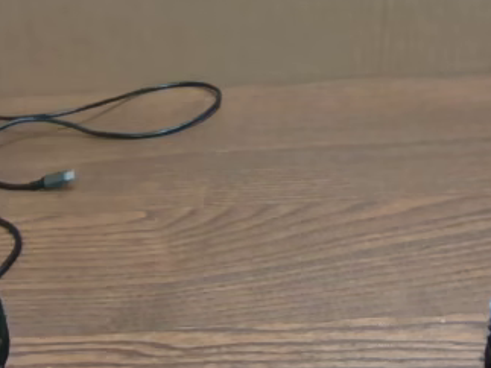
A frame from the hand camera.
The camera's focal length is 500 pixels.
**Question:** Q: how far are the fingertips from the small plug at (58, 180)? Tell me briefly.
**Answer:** Something like 37.6 centimetres.

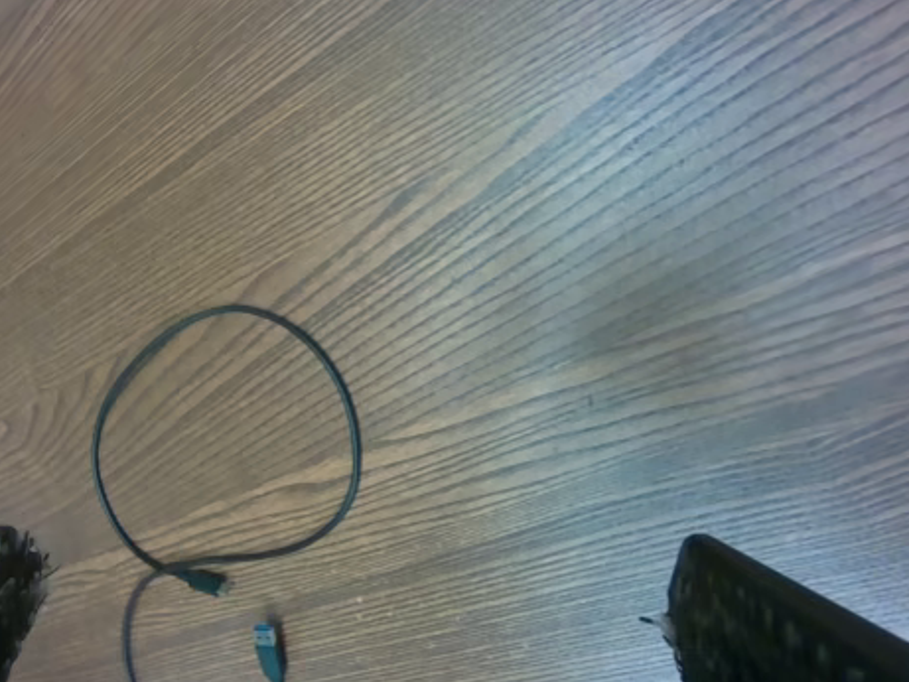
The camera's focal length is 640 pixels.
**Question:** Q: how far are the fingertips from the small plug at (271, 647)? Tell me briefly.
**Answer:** Something like 35.2 centimetres.

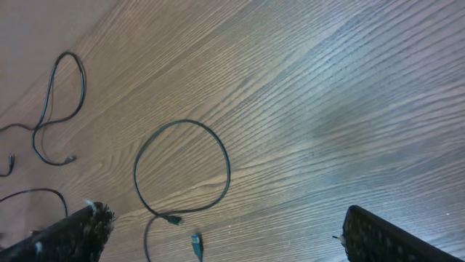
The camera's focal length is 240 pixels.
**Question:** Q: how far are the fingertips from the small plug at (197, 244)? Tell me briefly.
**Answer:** Something like 35.8 centimetres.

